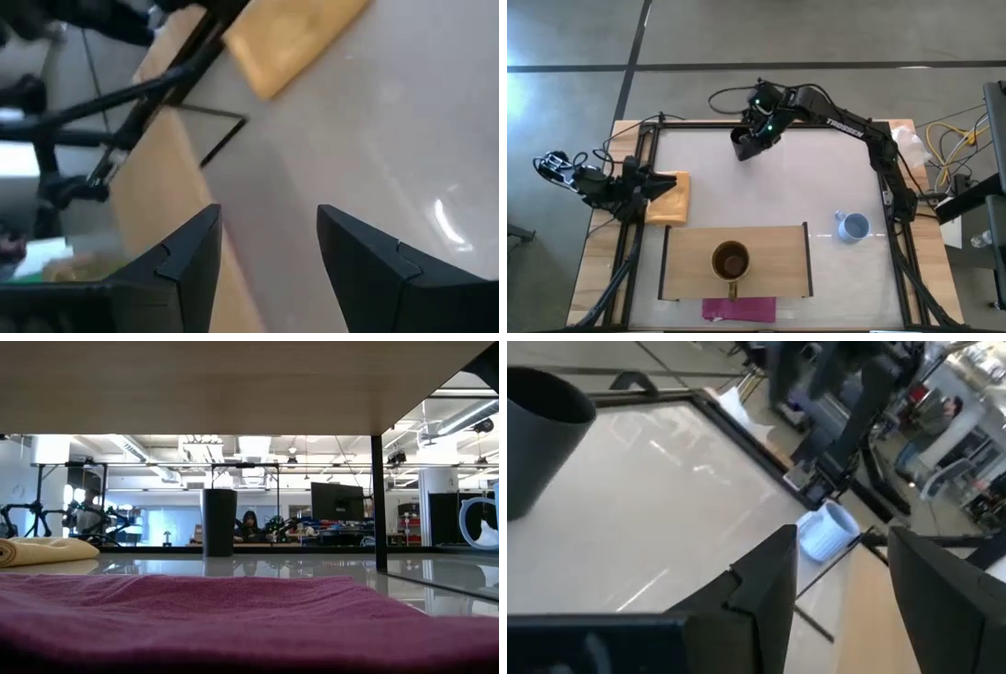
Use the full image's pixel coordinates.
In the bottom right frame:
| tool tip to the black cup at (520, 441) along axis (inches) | 7 |
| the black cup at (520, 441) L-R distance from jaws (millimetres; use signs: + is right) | -249 |
